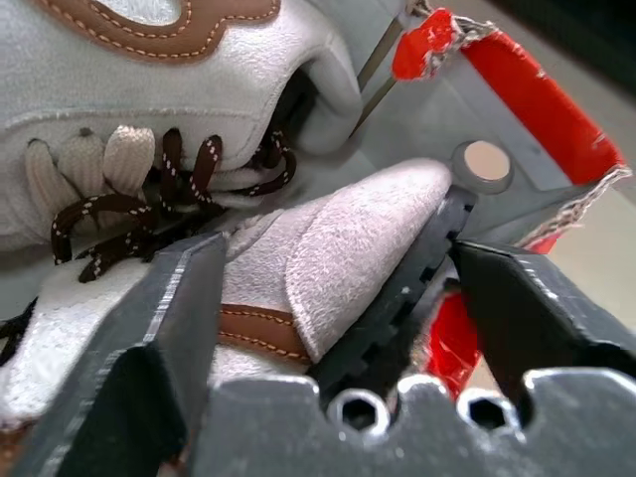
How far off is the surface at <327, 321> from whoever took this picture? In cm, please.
9.2 centimeters
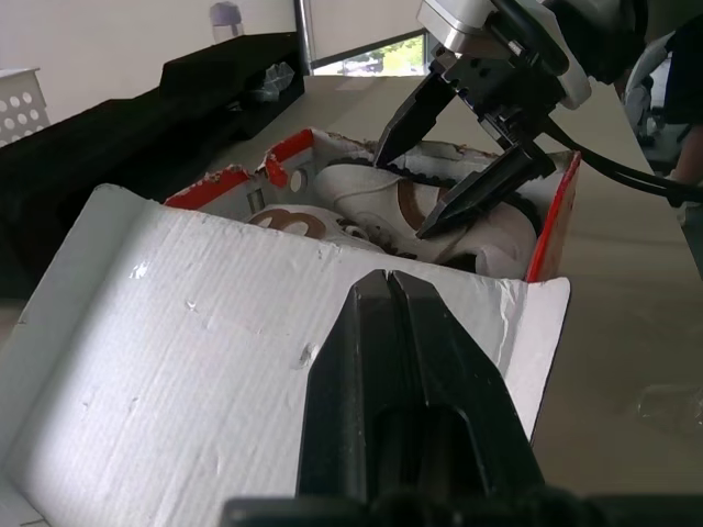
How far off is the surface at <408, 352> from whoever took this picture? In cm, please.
6.7 centimeters
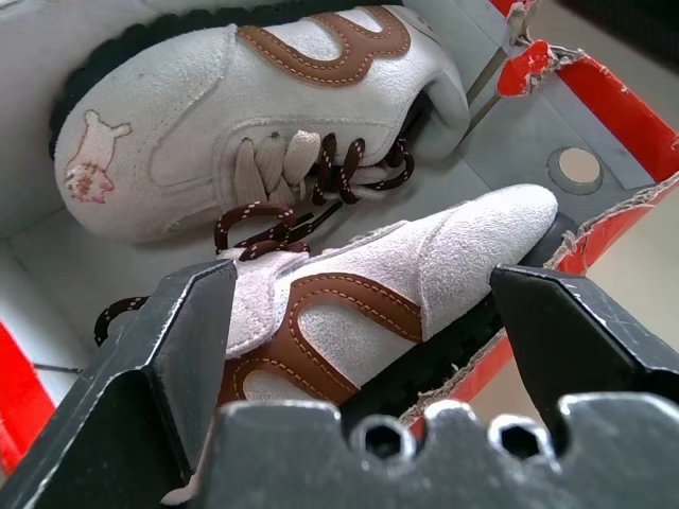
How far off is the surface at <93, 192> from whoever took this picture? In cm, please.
13.3 centimeters
